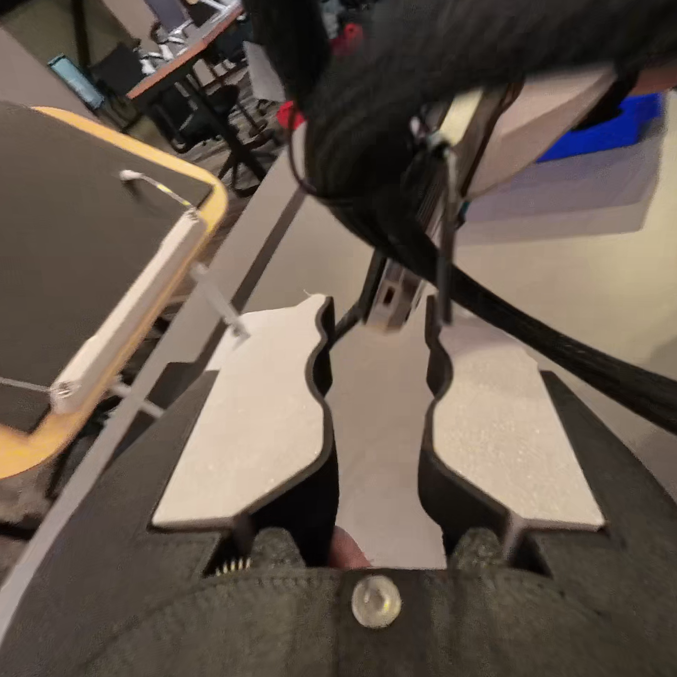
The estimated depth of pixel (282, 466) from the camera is 7 centimetres.
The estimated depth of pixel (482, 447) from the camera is 7 centimetres.
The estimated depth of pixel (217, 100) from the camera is 273 centimetres.
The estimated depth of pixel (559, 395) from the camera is 8 centimetres.
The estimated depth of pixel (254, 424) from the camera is 8 centimetres.
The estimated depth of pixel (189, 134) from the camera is 277 centimetres.
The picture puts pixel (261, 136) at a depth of 350 centimetres.
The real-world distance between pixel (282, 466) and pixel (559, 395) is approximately 6 centimetres.
